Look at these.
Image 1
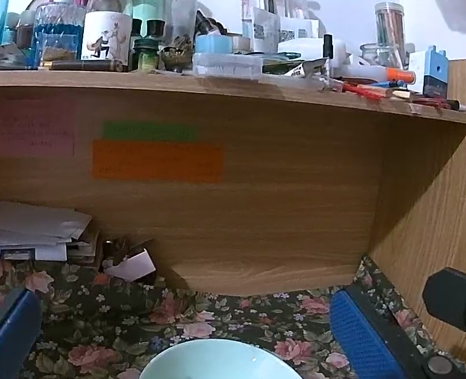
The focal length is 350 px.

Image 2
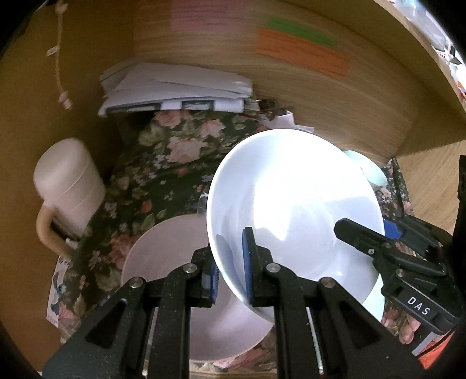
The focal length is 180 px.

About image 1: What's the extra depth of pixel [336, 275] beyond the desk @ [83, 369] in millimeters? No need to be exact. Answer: Approximately 317 mm.
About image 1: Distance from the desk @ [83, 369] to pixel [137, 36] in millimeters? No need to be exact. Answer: Approximately 409 mm.
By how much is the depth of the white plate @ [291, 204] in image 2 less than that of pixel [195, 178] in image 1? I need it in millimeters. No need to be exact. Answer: 414 mm.
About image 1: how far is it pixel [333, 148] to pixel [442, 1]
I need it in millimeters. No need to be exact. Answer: Approximately 361 mm.
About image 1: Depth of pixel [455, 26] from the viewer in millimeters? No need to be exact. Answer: Approximately 472 mm.
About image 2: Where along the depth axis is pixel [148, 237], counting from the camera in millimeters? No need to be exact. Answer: Approximately 164 mm.
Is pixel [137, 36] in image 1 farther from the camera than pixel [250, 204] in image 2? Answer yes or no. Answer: Yes.
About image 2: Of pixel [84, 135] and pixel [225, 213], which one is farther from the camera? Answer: Pixel [84, 135].
